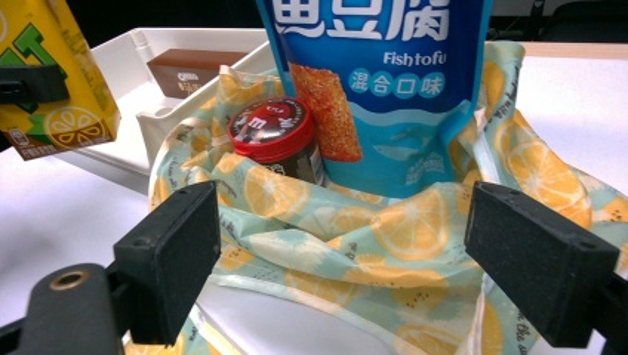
### What is the depth value of the spot at pixel column 365, row 130?
Around 22.7 cm.

### What is the depth value of the spot at pixel column 533, row 133?
Around 19.0 cm.

### What is the depth value of the spot at pixel column 79, row 311?
Around 5.2 cm.

### What is the depth value of the spot at pixel column 264, row 286?
Around 21.3 cm.

### What is the depth value of the spot at pixel column 285, row 207?
Around 18.7 cm.

### What is the depth value of the spot at pixel column 138, row 151?
Around 38.3 cm.

### I'd like to know the distance between the spot at pixel column 264, row 286 and the spot at pixel column 79, row 311.
Around 16.9 cm.

